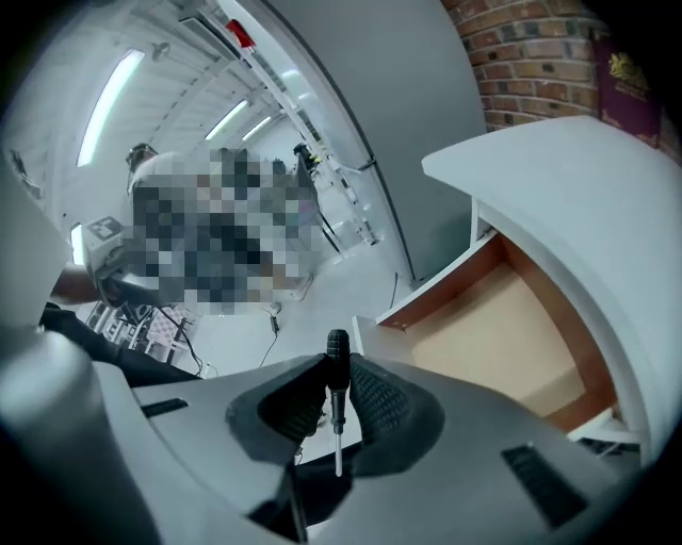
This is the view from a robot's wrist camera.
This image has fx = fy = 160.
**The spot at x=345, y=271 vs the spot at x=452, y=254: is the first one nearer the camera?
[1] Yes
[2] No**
2

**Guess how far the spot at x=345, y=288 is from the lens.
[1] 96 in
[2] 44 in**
2

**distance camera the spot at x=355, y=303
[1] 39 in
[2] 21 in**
1

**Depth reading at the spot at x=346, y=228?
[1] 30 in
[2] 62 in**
2

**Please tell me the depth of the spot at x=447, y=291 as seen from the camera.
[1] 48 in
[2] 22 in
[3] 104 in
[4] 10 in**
4

